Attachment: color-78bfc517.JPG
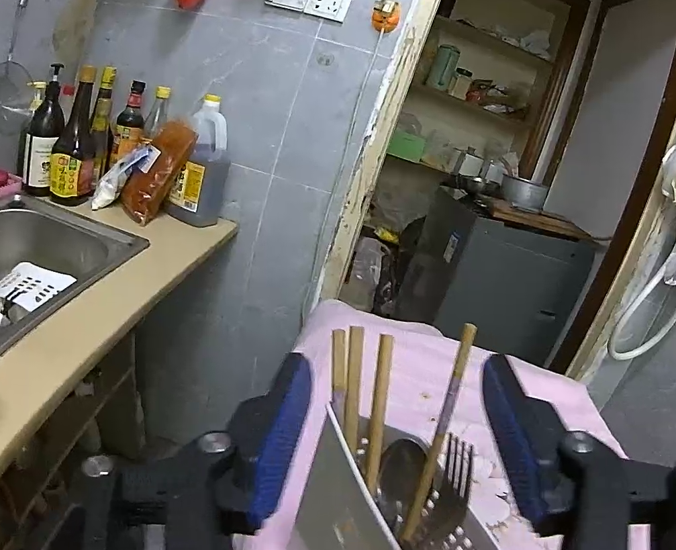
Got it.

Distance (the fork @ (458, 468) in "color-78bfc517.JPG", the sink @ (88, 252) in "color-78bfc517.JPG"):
26.8 inches
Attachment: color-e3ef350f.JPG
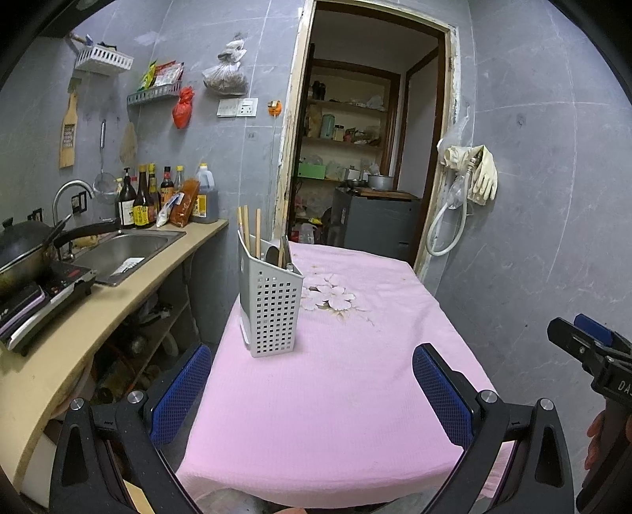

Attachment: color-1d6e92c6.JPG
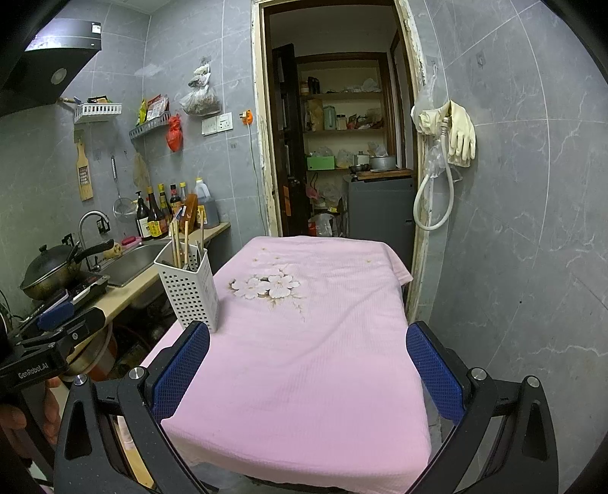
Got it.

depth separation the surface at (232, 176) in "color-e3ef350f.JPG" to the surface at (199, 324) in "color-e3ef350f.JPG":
12.0 inches
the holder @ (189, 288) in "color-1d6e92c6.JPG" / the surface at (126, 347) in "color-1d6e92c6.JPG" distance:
27.4 inches
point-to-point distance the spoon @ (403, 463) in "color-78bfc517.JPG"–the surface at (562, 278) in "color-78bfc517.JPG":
49.5 inches
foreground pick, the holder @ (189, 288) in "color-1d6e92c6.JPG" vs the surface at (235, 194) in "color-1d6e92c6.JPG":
the holder @ (189, 288) in "color-1d6e92c6.JPG"
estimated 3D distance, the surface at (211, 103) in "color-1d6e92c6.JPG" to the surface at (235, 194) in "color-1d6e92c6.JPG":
18.7 inches
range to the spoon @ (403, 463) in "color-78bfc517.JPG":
9.3 inches
